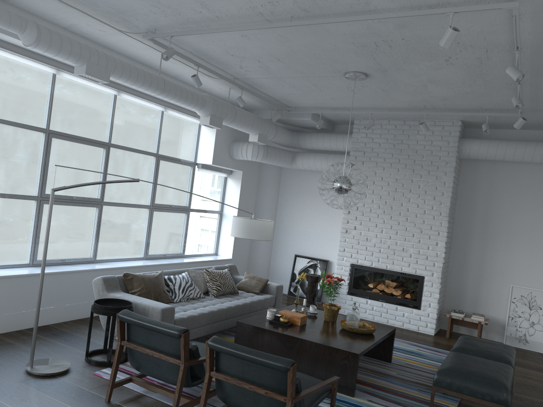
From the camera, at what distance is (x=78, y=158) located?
70.4 ft

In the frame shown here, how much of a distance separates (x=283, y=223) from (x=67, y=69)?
15.7ft

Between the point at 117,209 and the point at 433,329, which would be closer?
the point at 433,329

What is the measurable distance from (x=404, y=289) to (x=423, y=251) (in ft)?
2.15

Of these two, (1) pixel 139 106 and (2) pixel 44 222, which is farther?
(1) pixel 139 106

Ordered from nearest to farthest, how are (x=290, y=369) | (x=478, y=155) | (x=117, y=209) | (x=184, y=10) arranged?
(x=290, y=369) → (x=184, y=10) → (x=478, y=155) → (x=117, y=209)

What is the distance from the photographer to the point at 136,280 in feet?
16.5

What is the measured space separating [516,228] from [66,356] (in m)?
6.29

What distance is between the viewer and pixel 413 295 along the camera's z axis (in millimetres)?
7158

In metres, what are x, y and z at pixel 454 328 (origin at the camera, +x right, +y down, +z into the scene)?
(2.88, 1.97, 7.38)

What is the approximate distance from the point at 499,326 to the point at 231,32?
5788 mm

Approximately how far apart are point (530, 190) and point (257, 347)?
4901 mm

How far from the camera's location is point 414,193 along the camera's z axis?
7234 mm

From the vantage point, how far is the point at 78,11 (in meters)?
4.45

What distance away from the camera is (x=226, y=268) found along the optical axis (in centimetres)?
636

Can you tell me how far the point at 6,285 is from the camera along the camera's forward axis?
4771mm

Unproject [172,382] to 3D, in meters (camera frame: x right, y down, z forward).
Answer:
(-0.73, 1.31, 3.45)

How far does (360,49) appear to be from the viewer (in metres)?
4.53

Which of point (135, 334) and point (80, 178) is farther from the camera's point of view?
point (80, 178)

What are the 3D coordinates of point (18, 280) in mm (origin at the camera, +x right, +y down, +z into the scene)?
(-2627, 800, 4878)

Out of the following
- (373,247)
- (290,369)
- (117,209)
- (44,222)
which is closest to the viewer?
(290,369)

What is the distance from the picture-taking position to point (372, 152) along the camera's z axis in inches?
299

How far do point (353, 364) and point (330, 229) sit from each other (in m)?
4.39
